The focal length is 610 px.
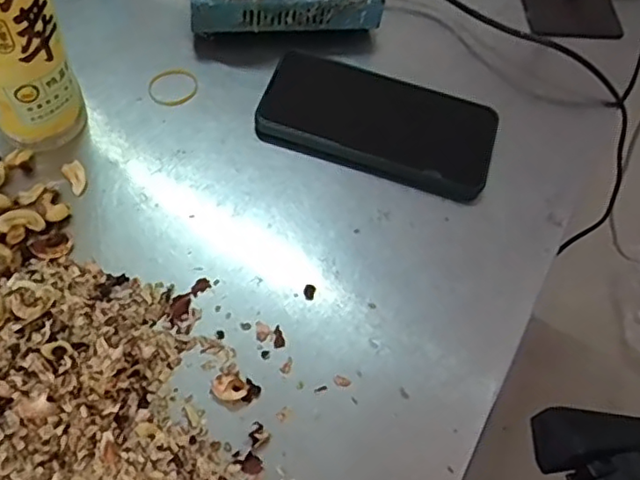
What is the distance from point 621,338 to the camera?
1.26 m

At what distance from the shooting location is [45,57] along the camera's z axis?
35.5 centimetres

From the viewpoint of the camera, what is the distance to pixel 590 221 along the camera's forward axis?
2.075 feet

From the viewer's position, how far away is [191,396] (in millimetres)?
351

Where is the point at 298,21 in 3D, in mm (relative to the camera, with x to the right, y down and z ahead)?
(-18, -174, 478)

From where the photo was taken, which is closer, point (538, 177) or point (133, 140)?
point (133, 140)

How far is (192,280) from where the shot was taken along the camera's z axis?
0.39 m

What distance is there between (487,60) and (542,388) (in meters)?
0.97

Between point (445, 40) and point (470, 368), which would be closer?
point (470, 368)

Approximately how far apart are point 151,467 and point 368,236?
0.20m

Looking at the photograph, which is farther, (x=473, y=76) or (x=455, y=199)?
(x=473, y=76)

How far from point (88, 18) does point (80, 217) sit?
19.7 cm

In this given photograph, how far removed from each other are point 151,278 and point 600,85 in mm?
377

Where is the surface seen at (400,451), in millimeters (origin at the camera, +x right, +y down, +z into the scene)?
(44, 119, 356)

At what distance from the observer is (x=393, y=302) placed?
39.6 centimetres

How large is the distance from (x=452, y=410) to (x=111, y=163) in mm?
277

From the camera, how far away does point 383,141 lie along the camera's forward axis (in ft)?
1.49

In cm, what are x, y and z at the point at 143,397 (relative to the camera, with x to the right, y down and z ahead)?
(-10.0, 8.8, 34.1)

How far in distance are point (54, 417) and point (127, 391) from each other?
0.04 m

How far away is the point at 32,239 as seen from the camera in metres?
0.37

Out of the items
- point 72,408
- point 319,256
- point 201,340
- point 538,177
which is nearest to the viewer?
point 72,408

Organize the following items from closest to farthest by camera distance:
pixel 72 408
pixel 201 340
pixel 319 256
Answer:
pixel 72 408
pixel 201 340
pixel 319 256

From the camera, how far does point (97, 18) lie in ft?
1.62
